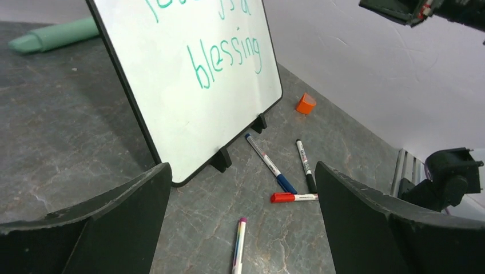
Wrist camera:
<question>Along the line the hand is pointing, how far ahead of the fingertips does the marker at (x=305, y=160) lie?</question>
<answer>19.1 cm along the approach axis.</answer>
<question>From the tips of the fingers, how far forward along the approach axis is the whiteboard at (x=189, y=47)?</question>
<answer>Close to 22.4 cm.</answer>
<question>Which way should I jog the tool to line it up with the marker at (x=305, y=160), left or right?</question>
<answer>Right, that's it.</answer>
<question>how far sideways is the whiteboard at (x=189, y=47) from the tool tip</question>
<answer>It comes to 7.3 cm left.</answer>
